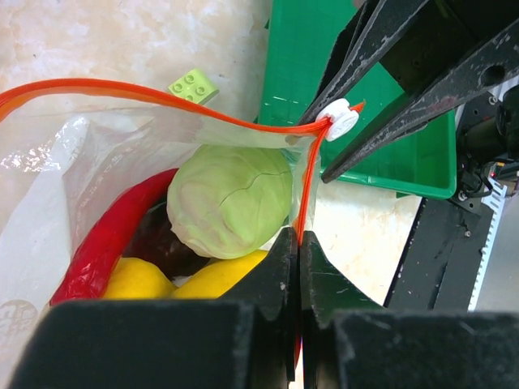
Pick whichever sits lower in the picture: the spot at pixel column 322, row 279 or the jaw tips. the spot at pixel column 322, row 279
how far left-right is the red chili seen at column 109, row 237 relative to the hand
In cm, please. 12.2 cm to the left
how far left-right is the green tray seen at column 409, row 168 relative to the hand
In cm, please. 15.2 cm to the right
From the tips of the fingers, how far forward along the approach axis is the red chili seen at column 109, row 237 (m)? 0.042 m
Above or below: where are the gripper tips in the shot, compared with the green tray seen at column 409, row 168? below
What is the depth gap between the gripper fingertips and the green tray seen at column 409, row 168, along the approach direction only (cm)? 25.3 cm
